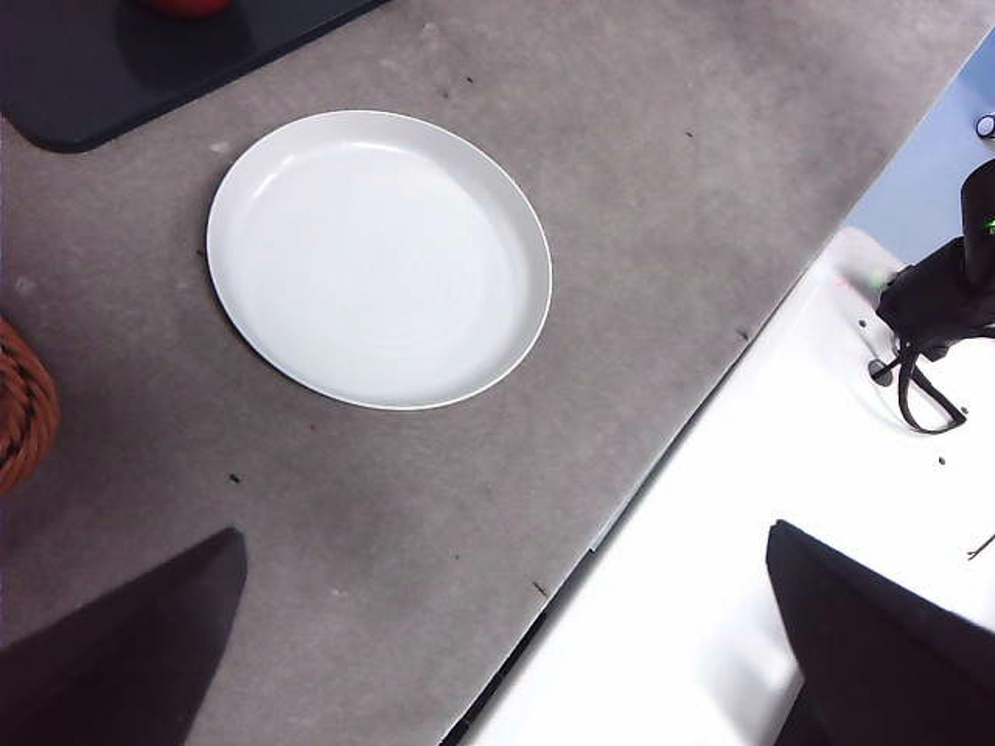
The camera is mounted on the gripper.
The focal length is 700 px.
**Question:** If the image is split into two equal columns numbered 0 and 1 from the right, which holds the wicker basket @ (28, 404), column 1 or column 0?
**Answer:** column 1

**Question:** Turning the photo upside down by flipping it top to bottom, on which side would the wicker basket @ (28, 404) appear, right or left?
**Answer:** left

